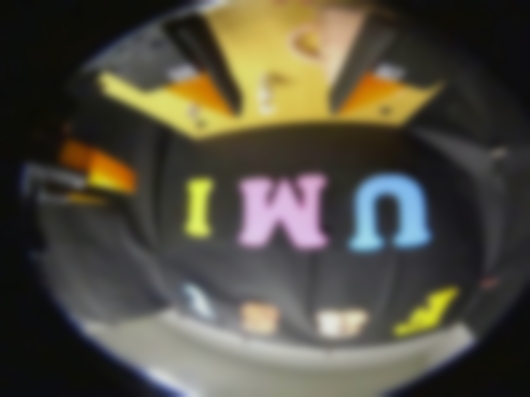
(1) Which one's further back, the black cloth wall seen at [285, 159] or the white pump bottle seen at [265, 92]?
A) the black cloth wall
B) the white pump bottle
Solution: A) the black cloth wall
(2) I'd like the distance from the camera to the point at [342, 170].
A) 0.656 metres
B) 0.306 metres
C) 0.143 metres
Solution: A) 0.656 metres
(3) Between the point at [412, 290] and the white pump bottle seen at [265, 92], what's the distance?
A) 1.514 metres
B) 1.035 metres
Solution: B) 1.035 metres
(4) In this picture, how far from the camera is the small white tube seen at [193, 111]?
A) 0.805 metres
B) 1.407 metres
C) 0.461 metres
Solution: C) 0.461 metres
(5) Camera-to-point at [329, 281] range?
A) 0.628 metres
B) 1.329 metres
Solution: A) 0.628 metres
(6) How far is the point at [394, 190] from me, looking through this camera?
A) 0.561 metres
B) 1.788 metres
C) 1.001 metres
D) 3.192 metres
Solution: A) 0.561 metres
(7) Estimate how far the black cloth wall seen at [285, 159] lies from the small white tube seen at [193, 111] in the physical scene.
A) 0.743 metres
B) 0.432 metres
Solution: B) 0.432 metres
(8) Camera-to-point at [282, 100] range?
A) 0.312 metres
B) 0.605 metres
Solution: B) 0.605 metres
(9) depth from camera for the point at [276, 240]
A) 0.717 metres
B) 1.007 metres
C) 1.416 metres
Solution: A) 0.717 metres
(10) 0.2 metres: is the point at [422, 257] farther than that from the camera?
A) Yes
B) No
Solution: A) Yes
